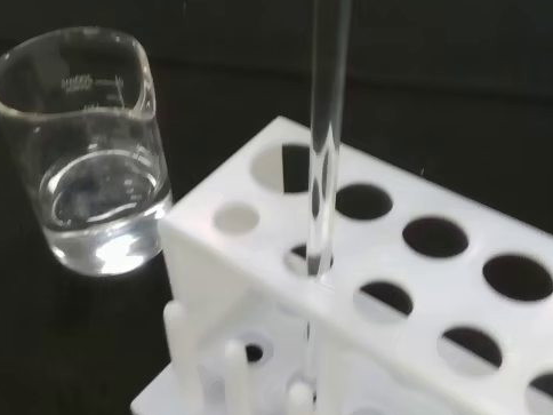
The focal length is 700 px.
> Is pixel (531,103) farther from the camera than pixel (270,402), or is it the other way around?
pixel (531,103)
> Does pixel (450,249) or pixel (99,1) sit farther from the camera?
pixel (99,1)
> How far is pixel (373,78) from me, looking through this camera in cm? Round it.
45
> Is pixel (402,176) set back farther from the camera than pixel (258,120)?
no
> how far away is pixel (258,120) from pixel (270,402)
In cm, please. Round it.
19
